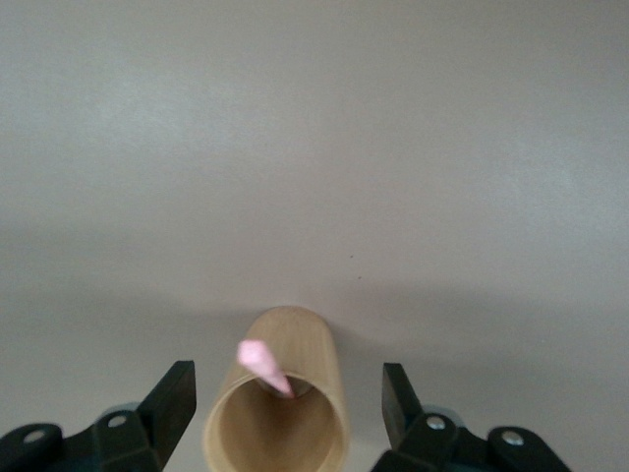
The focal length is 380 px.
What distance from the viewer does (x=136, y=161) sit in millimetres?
316

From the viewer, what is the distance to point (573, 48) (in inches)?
11.95

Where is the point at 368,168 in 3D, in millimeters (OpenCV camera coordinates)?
(42, -57, 315)

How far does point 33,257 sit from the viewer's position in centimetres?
32.5

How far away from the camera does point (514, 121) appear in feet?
1.016

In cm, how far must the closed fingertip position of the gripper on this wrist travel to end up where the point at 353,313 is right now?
16.9

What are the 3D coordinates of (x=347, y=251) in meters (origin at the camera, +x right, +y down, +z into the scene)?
(0.026, 0.012, 0.322)

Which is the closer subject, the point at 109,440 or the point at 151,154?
the point at 109,440

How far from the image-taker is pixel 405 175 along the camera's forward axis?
0.315 m

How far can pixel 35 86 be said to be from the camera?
31.0 centimetres

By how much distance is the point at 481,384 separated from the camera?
333 mm

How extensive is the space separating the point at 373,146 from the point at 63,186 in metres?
0.263

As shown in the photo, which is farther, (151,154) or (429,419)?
(151,154)

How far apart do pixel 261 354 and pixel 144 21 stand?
0.912 ft

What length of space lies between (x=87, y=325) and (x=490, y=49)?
16.22 inches

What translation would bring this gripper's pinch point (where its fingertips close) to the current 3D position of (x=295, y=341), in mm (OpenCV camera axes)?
(-3, 8, 82)

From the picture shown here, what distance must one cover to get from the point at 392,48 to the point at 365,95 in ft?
0.141

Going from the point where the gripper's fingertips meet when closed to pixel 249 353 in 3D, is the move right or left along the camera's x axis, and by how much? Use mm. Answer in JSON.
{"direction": "left", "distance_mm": 30}

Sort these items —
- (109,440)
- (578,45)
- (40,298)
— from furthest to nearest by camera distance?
(40,298)
(578,45)
(109,440)

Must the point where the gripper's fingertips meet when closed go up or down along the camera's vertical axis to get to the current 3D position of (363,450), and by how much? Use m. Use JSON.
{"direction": "down", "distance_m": 0.133}

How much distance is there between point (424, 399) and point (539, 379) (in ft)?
0.337

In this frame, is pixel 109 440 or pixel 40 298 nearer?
pixel 109 440

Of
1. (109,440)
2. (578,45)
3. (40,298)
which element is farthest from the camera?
(40,298)

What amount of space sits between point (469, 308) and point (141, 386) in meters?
0.297

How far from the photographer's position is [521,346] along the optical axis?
329mm

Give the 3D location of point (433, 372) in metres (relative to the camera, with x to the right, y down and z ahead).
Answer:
(0.103, 0.118, 0.333)

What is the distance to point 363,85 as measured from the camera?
308 mm
